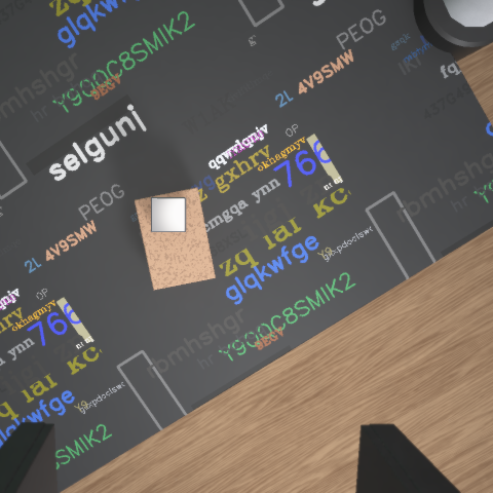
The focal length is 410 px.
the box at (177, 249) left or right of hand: left
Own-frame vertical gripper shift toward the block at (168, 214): up
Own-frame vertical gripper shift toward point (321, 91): up
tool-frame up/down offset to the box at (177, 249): 0.8 cm up
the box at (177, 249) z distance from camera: 36.0 cm
